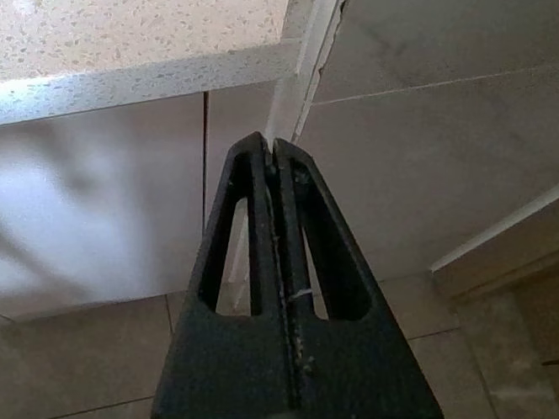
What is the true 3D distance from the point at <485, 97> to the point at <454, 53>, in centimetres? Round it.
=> 11
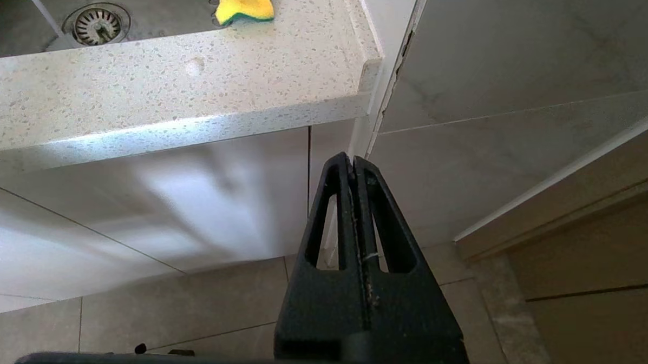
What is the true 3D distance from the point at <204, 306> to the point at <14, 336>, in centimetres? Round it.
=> 60
